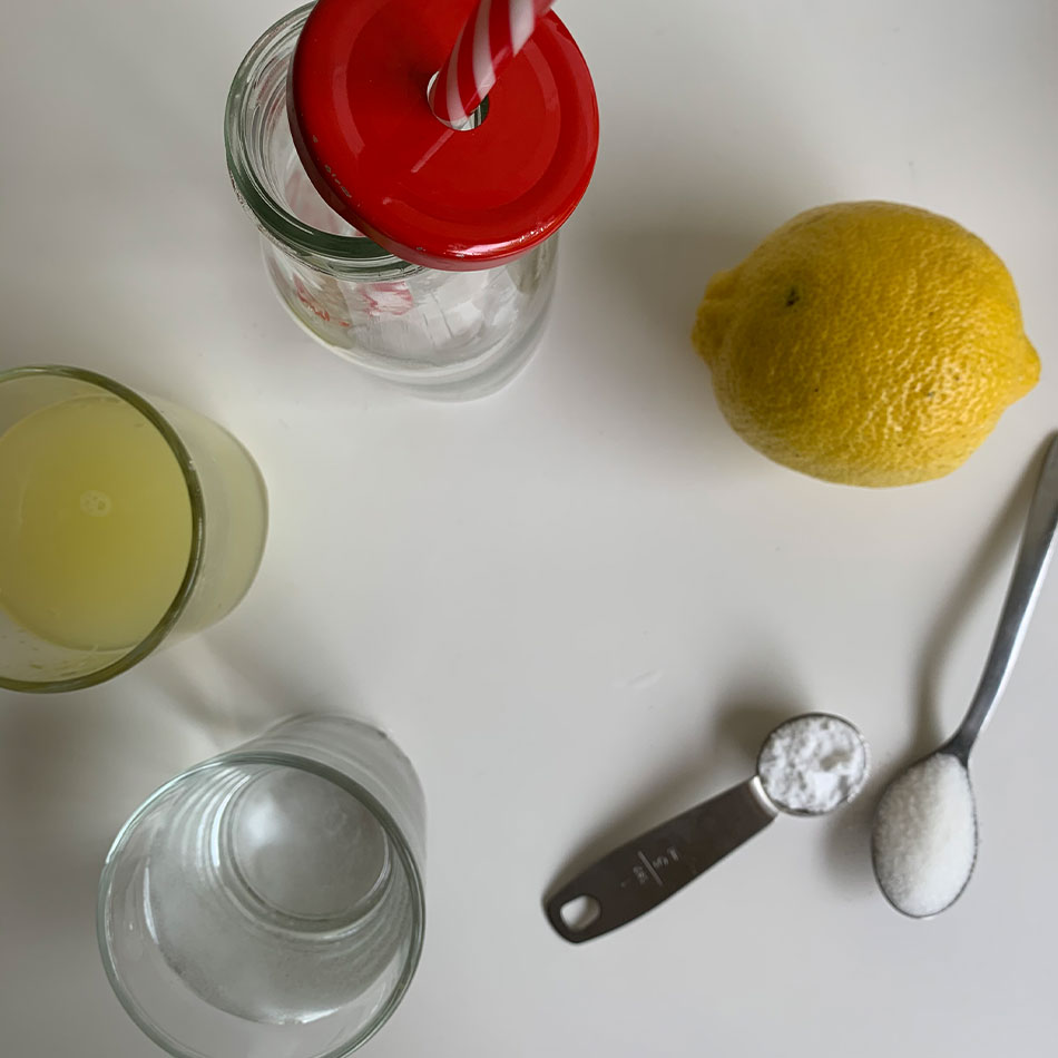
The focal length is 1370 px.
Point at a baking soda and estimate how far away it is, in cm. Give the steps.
Pixel: (813, 764)
Endpoints: (761, 783), (864, 745)
Span in pixels = √((864 − 761)² + (783 − 745)²) = 110 px
Physical span ≈ 2.9 cm
Distance from the camera = focal length × physical span ÷ span in pixels = 1370 × 2.9 ÷ 110 = 36.1 cm
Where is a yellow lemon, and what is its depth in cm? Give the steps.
Pixel: (867, 342)
Endpoints: (693, 339), (1034, 352)
Span in pixels = √((1034 − 693)² + (352 − 339)²) = 341 px
Physical span ≈ 7.9 cm
Distance from the camera = focal length × physical span ÷ span in pixels = 1370 × 7.9 ÷ 341 = 31.7 cm
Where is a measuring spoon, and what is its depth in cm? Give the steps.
Pixel: (702, 835)
Endpoints: (555, 927), (862, 737)
Span in pixels = √((862 − 555)² + (927 − 737)²) = 361 px
Physical span ≈ 9.5 cm
Distance from the camera = focal length × physical span ÷ span in pixels = 1370 × 9.5 ÷ 361 = 36.1 cm
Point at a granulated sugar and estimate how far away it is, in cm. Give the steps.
Pixel: (926, 836)
Endpoints: (913, 914), (939, 753)
Span in pixels = √((939 − 913)² + (914 − 753)²) = 163 px
Physical span ≈ 4.3 cm
Distance from the camera = focal length × physical span ÷ span in pixels = 1370 × 4.3 ÷ 163 = 36.1 cm
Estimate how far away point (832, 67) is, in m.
0.359
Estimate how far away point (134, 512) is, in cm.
33.2
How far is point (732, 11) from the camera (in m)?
0.358
